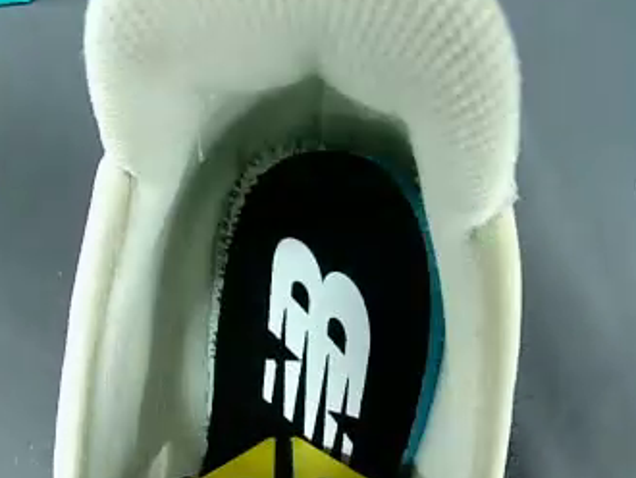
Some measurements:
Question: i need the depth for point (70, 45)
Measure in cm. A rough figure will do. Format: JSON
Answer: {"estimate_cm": 15}

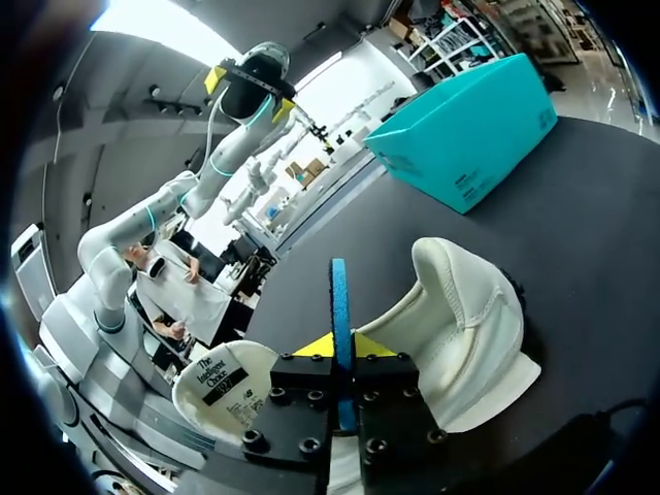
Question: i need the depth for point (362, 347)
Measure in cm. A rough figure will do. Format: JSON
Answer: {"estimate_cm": 10}

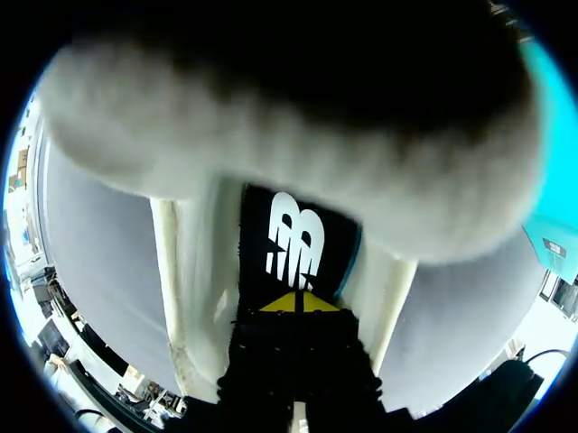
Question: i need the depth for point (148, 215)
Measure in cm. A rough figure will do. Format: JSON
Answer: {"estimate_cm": 12}

